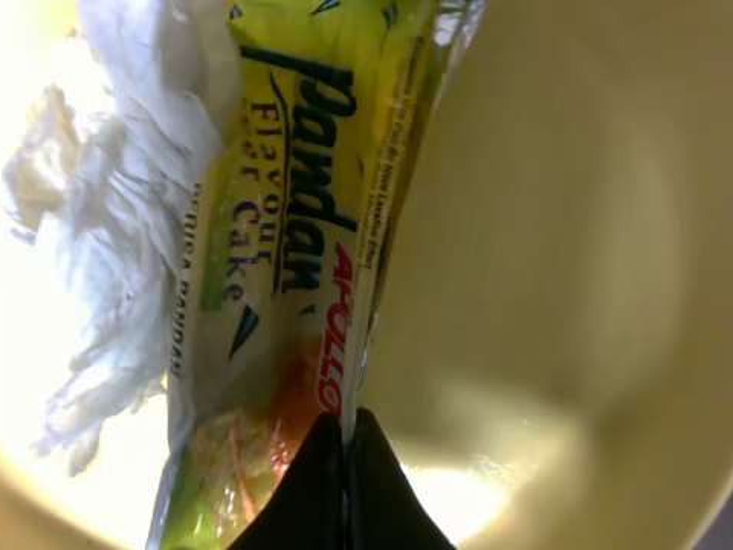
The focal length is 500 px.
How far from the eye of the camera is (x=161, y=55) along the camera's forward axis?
0.278 feet

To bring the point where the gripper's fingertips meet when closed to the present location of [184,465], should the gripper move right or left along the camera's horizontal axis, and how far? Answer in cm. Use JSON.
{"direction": "left", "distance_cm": 3.1}

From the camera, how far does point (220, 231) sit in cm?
9.1

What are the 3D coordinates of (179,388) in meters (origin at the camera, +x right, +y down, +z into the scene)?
(-0.036, 0.022, 0.094)

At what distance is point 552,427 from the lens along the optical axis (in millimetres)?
105

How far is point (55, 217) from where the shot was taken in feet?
0.318

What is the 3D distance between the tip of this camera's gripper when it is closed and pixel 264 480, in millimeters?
18

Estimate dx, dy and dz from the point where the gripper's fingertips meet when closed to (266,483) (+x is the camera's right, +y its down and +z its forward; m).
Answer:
(-0.015, 0.009, 0.006)

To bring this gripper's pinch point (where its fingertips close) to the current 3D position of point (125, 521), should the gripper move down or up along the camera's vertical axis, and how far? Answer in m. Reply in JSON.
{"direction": "down", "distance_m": 0.025}

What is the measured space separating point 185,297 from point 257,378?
0.071 feet

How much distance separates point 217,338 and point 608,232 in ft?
0.254

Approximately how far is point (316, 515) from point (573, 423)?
67mm

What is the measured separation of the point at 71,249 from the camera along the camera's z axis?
0.096 m

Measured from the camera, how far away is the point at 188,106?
8.7cm

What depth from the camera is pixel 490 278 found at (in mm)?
101

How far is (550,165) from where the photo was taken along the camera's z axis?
96 mm

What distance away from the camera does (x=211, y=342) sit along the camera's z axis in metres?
0.094

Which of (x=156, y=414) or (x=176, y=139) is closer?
(x=176, y=139)

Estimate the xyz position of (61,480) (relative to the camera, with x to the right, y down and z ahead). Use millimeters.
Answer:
(-74, 50, 115)

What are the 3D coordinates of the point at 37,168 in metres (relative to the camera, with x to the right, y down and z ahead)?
(-0.067, -0.022, 0.097)

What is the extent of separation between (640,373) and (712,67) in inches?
2.25

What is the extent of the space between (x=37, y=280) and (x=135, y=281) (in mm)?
27
